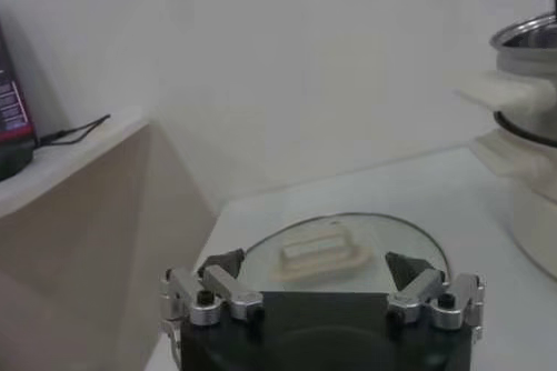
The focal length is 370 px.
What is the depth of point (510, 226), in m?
0.42
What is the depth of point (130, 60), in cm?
62.4
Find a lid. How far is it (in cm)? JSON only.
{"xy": [324, 254], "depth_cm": 40.4}
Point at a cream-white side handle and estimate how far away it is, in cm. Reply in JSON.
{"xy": [498, 90], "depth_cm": 28.5}
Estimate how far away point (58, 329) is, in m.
0.86
